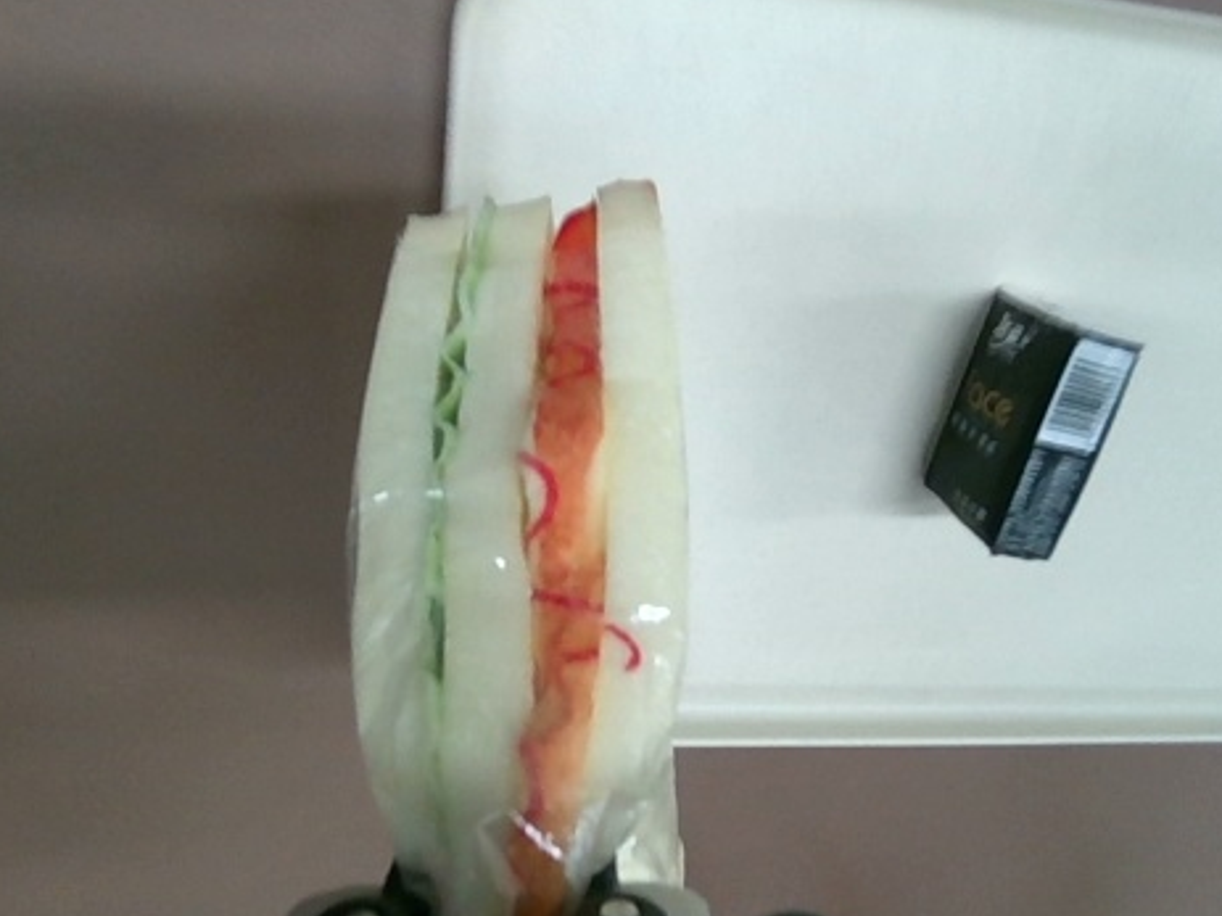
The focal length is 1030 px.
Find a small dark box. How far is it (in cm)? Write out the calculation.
Position in the image: (1033, 428)
Edge pixels: (977, 538), (1067, 323)
Size in pixels = √((1067 - 977)² + (538 - 323)²) = 233 px
Actual size ≈ 7.0 cm
Distance from the camera = focal length × actual size / size in pixels = 1030 × 7.0 / 233 = 30.9 cm
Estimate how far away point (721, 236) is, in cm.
32.1
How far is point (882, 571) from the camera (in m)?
0.373
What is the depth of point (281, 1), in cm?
28.0
